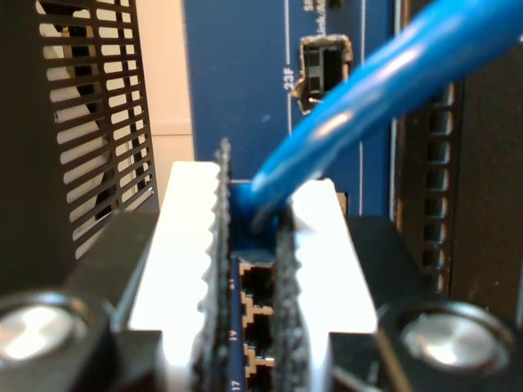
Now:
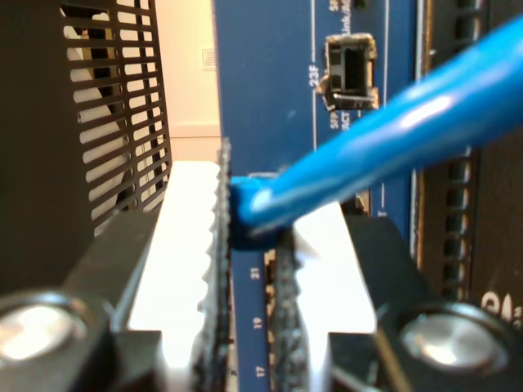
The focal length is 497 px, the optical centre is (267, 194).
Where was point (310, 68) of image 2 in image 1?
[285, 71]
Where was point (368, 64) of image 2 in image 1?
[345, 67]
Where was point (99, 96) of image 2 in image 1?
[77, 95]
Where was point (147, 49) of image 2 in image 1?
[128, 47]
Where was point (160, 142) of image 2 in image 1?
[142, 141]
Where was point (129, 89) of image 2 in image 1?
[109, 87]
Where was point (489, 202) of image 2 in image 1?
[468, 210]
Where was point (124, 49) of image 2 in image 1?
[103, 47]
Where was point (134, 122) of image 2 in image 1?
[114, 121]
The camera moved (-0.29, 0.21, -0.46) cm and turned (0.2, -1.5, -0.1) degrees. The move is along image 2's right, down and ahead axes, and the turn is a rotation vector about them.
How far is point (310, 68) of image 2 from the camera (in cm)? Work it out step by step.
Match in image 1: (285, 71)
Lens distortion: small
With the camera's turn undone = (285, 71) rotated by (-0.2, 1.5, 0.1) degrees = (298, 73)
Shift in x = 298 - 310 = -12 px
Pixels from centre = 298 - 267 = 31 px
Depth = (focal length * move right - pixels from centre * move ahead) / shift = (497 * (-0.29) - 31 * (-0.46)) / (-12) = (-144.13 - (-14.26)) / (-12) = -129.87 / (-12) = 10.8 cm
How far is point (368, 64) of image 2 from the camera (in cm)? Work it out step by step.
Match in image 1: (345, 67)
Lens distortion: small
With the camera's turn undone = (345, 67) rotated by (-0.2, 1.5, 0.1) degrees = (359, 68)
Shift in x = 359 - 368 = -9 px, too small to triangulate
Estimated depth ~ 10.9 cm
